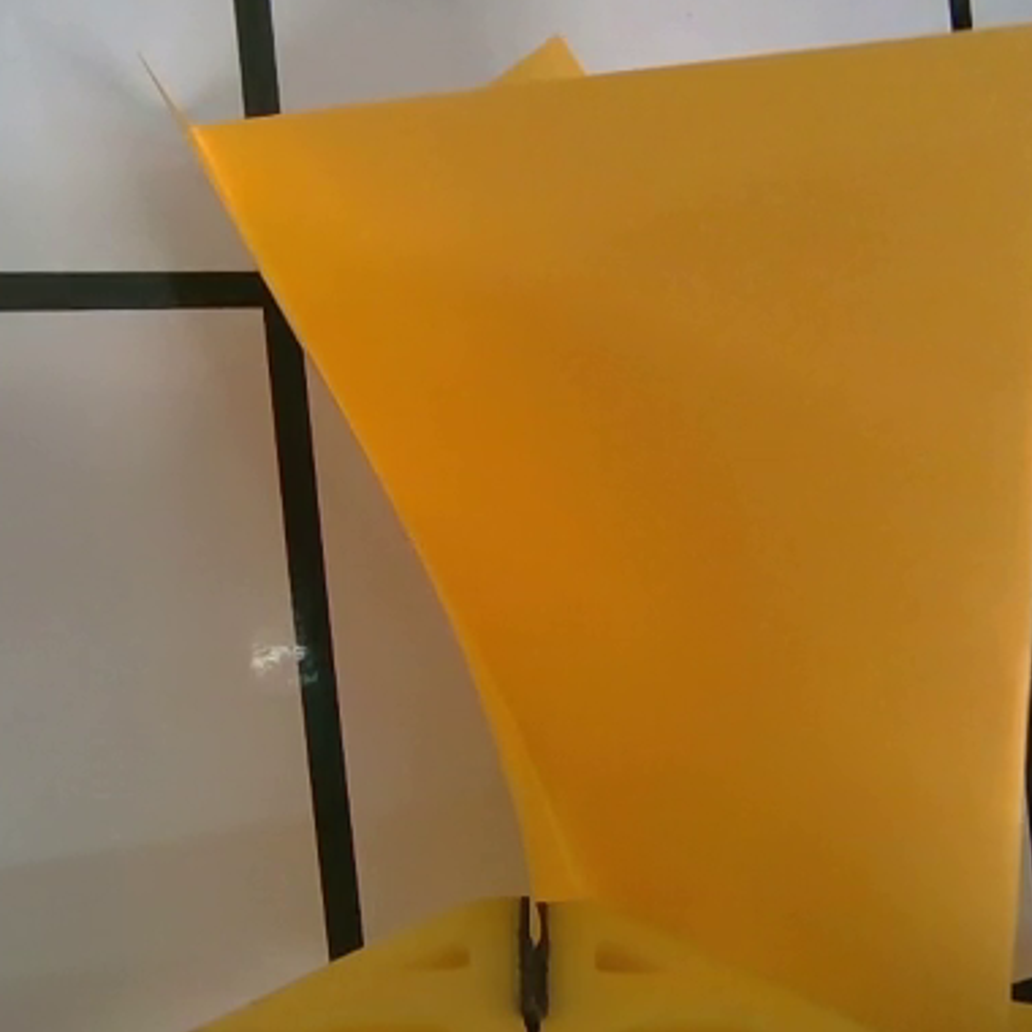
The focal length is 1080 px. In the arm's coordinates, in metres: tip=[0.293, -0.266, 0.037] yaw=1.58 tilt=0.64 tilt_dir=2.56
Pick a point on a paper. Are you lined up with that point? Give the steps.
Paper: at (677, 343)
Spot straight below the gripper: (432, 882)
Offset right in the image ≈ 0.018 m
Offset up in the image ≈ 0.057 m
Image right, in the arm's axes = (cos(yaw), sin(yaw)) = (cos(1.58), sin(1.58)) = (-0.009, 1.000)
Image up, in the arm's axes = (-sin(yaw), cos(yaw)) = (-1.000, -0.009)
Move = offset right · image right + offset up · image up = 0.018 · (-0.009, 1.000) + 0.057 · (-1.000, -0.009) = (-0.057, 0.017) m
Goal = tip + move = (0.293, -0.266) + (-0.057, 0.017) = (0.236, -0.249) m
Distance to move = √((-0.057)² + 0.017²) = 0.059 m
Lined up (within 0.02 m)? 0.059 ≥ 0.02, so no
